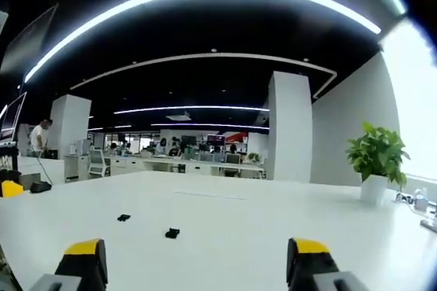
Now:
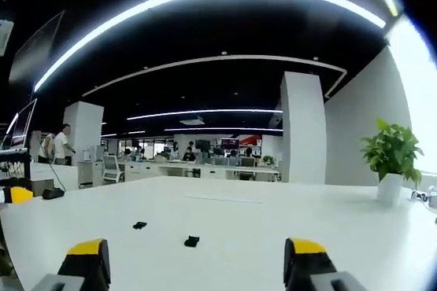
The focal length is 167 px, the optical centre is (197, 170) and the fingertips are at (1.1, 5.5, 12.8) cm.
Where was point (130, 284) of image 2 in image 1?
[115, 273]
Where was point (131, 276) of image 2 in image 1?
[116, 266]
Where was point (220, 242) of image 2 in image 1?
[205, 237]
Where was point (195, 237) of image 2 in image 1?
[176, 230]
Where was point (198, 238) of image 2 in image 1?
[179, 230]
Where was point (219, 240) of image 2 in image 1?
[203, 234]
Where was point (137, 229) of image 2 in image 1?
[121, 221]
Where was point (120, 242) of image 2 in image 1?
[108, 236]
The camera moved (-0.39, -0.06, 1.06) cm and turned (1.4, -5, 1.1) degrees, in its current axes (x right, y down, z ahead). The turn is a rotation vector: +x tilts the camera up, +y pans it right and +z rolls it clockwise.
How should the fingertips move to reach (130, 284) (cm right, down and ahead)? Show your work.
Same point in image 1: (115, 273)
Lens distortion: too large to triangulate
Depth by eye: about 15.0 cm
Right of the camera: about -7.9 cm
Down from the camera: about 13.4 cm
Offset = (right, down, depth) - fingertips = (-7.9, 13.4, 15.0) - (1.1, 5.5, 12.8) = (-9.0, 7.9, 2.2) cm
Between the fingers? no
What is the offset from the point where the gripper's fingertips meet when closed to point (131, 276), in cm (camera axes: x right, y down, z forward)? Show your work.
Same point in image 1: (116, 266)
Lens distortion: too large to triangulate
Depth by eye: about 16.6 cm
Right of the camera: about -8.4 cm
Down from the camera: about 13.4 cm
Offset = (right, down, depth) - fingertips = (-8.4, 13.4, 16.6) - (1.1, 5.5, 12.8) = (-9.5, 7.9, 3.8) cm
Between the fingers? no
